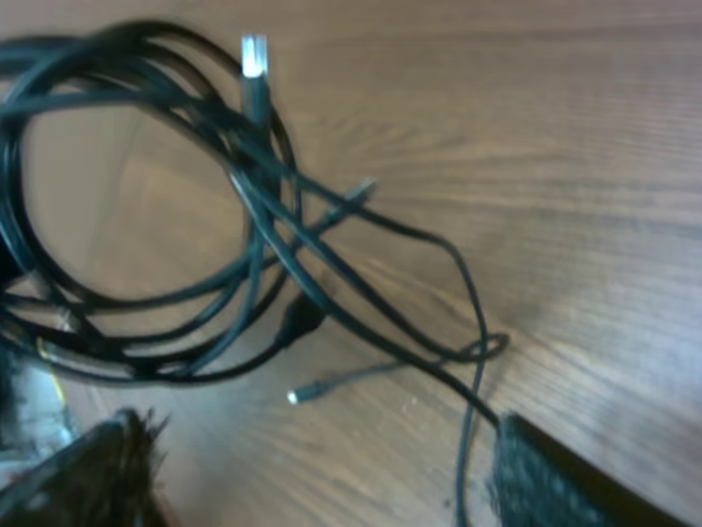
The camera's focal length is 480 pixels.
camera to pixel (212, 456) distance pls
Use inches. Looks like 19.6 inches.
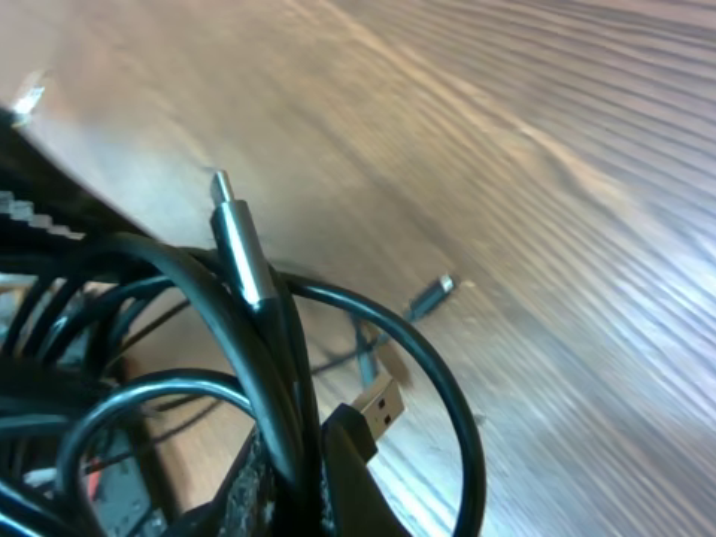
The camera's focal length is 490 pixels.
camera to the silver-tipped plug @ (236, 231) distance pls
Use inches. Looks like 3.9 inches.
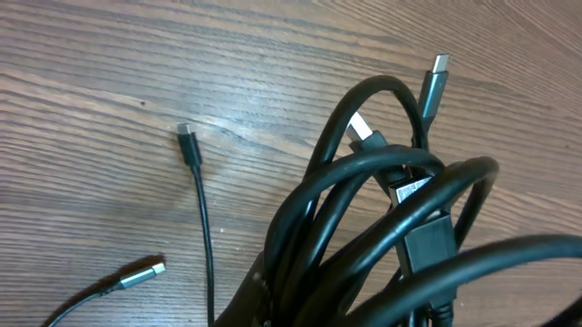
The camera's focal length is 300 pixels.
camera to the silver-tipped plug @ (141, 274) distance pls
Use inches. Looks like 8.0 inches.
